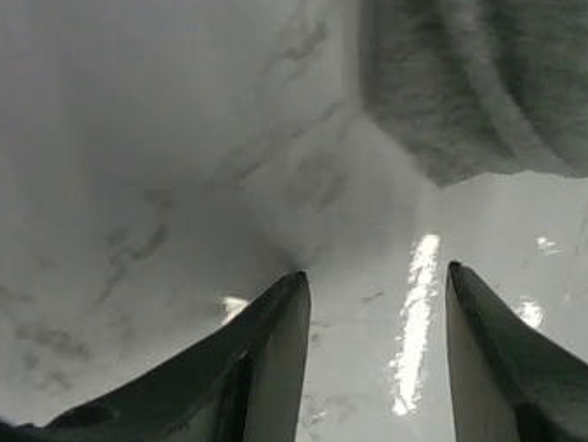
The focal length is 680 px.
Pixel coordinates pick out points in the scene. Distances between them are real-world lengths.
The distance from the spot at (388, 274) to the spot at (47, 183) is 7.8cm.
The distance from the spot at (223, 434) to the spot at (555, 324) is 14.8cm.
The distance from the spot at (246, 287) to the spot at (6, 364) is 4.8cm.
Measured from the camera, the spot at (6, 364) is 13.7cm away.
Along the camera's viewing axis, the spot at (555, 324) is 19.8cm out.
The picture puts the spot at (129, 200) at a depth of 12.7cm.
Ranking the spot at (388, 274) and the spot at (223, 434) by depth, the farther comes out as the spot at (388, 274).
